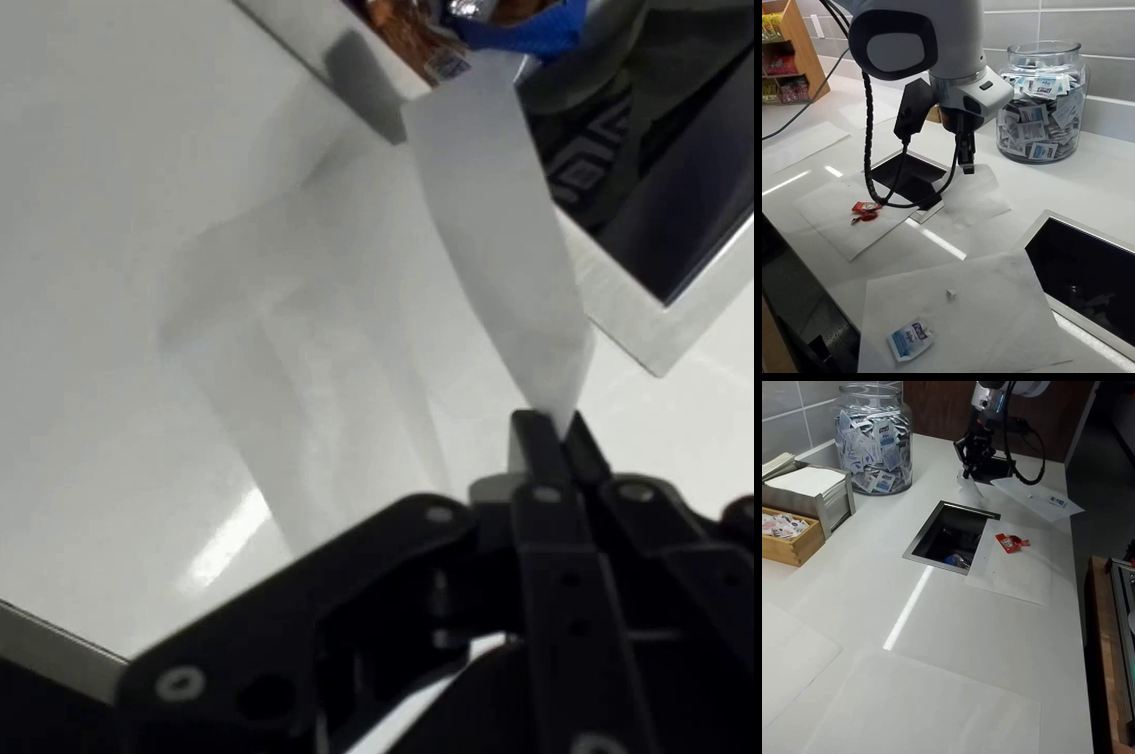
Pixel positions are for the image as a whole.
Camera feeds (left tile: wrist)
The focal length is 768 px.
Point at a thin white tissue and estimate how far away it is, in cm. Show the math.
Position in the image: (500, 232)
Edges: (458, 78), (547, 413)
Span in pixels = √((547 − 458)² + (413 − 78)²) = 347 px
True span ≈ 8.0 cm
Distance from the camera = focal length × true span ÷ span in pixels = 768 × 8.0 ÷ 347 = 17.7 cm
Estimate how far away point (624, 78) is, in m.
0.431
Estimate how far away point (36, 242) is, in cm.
20.5
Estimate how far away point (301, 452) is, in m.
0.241
